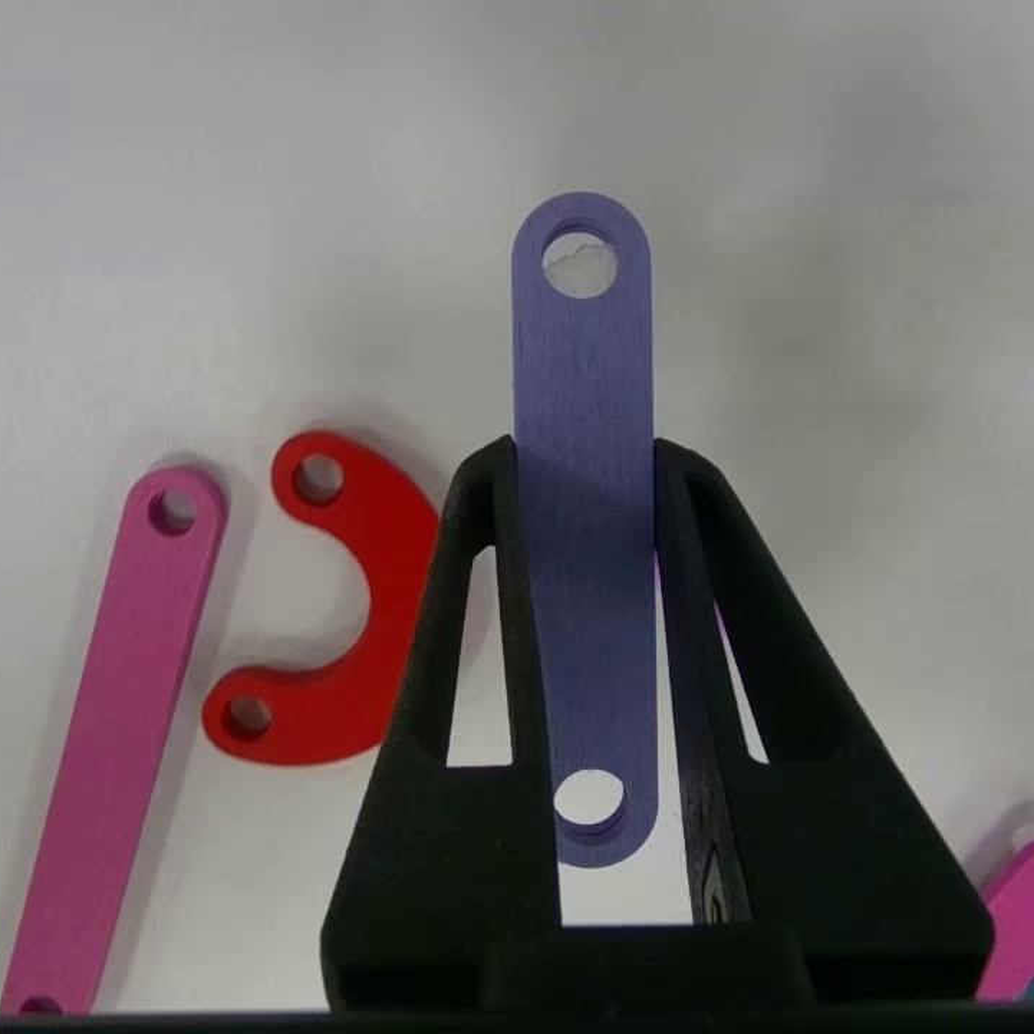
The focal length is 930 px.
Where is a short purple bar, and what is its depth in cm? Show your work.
Position in the image: (583, 490)
Edge pixels: (578, 193), (590, 866)
Span in pixels = sqrt((590 - 578)^2 + (866 - 193)^2) = 673 px
Physical span ≈ 9.3 cm
Depth = focal length * physical span / span in pixels = 930 * 9.3 / 673 = 12.9 cm
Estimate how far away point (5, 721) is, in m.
0.189
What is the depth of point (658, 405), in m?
0.185
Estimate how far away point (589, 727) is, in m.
0.129
